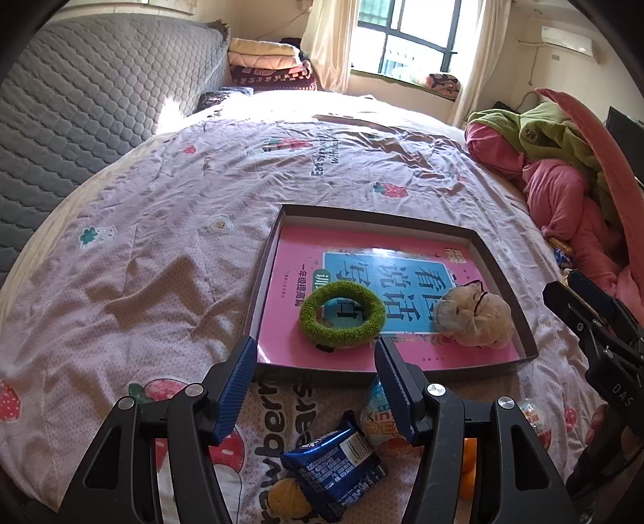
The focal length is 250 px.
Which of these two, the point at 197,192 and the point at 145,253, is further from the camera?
the point at 197,192

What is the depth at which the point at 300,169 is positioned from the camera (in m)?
0.45

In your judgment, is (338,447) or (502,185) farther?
(502,185)

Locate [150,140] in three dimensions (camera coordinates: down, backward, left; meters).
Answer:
(-0.417, -0.550, 0.517)

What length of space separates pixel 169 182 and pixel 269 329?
1.175 ft

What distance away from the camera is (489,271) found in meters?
0.29

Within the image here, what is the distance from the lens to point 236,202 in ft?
1.14

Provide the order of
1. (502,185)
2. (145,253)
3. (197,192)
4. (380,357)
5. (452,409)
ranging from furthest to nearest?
(502,185) → (197,192) → (145,253) → (380,357) → (452,409)

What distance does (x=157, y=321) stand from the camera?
0.712ft

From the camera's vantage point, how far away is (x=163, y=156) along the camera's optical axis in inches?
17.77

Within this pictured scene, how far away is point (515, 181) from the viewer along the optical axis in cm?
66.0

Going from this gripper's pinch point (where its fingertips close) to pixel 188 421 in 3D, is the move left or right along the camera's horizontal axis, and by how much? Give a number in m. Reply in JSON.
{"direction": "left", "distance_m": 0.038}

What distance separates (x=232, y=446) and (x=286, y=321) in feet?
0.41

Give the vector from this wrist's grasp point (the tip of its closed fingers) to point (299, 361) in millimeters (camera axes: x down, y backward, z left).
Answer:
(38, -73, 16)

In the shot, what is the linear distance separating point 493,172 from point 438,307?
0.82 metres

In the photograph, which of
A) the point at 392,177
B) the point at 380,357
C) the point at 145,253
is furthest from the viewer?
the point at 392,177

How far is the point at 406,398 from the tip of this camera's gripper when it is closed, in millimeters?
65

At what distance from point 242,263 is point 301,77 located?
5.797 feet

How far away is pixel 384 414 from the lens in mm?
138

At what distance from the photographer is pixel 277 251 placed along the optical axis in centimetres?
30.0

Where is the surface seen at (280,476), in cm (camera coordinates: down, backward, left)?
(14.6, -13.7, 2.7)

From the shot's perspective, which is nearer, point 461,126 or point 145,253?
point 145,253

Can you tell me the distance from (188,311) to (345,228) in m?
0.23

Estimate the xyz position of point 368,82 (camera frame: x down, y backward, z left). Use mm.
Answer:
(-2069, -2010, -539)

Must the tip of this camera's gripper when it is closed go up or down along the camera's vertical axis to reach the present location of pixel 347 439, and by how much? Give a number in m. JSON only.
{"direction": "down", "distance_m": 0.077}

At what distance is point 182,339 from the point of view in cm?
21.3

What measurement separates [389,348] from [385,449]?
0.09 metres
